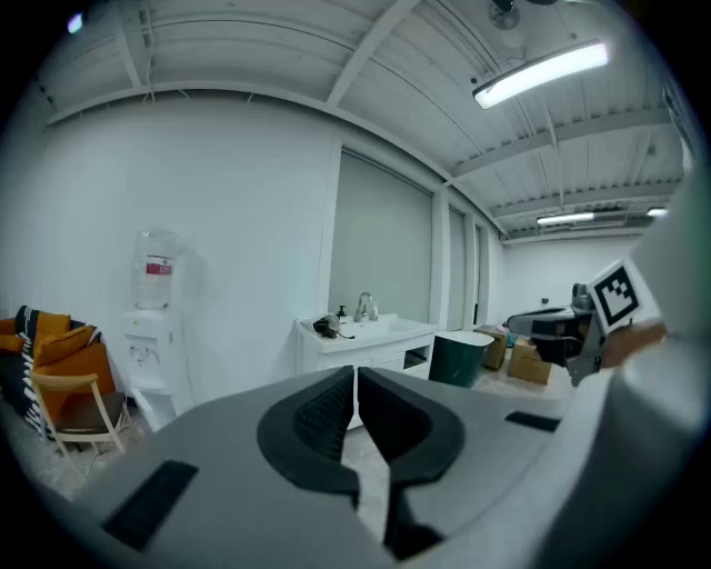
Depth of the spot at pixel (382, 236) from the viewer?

Somewhere near 182.3 centimeters.

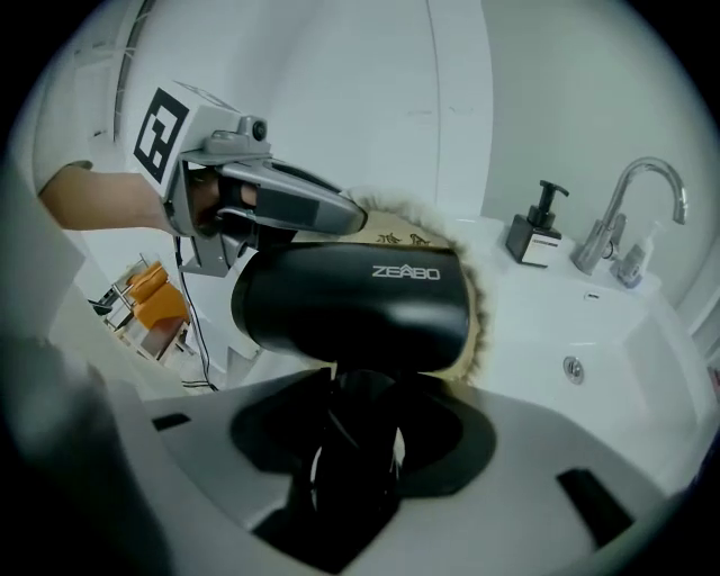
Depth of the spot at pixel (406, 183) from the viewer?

Somewhere near 31.0 centimeters.

